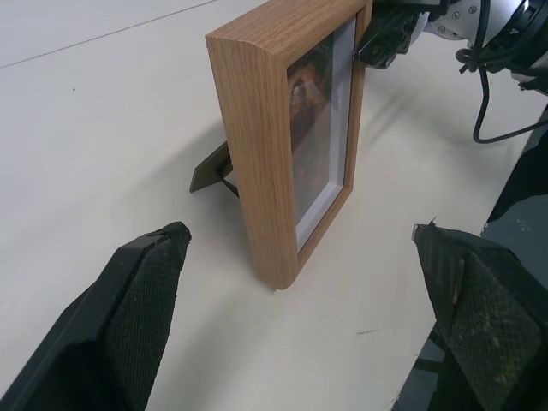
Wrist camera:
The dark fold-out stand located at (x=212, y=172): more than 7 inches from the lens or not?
yep
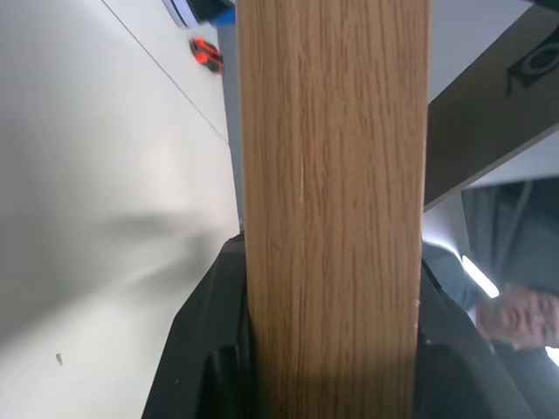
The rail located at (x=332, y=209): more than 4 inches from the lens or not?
nope
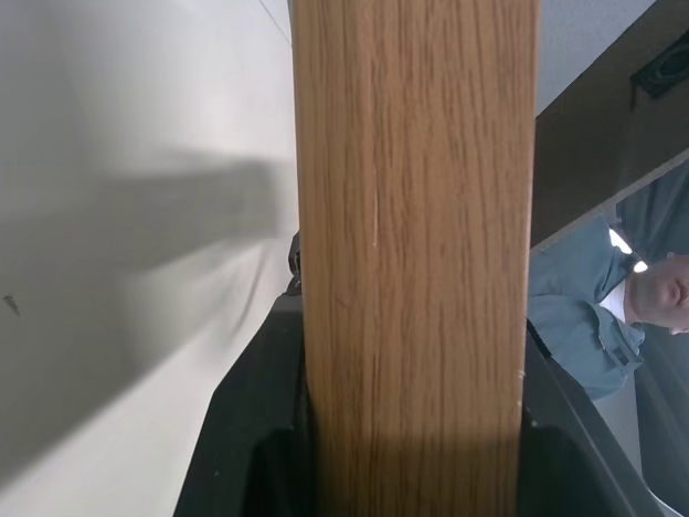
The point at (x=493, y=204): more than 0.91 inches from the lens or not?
yep
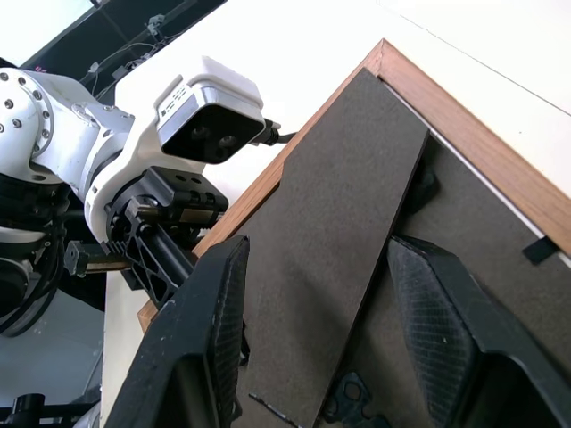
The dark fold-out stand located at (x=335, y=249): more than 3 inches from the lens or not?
yep
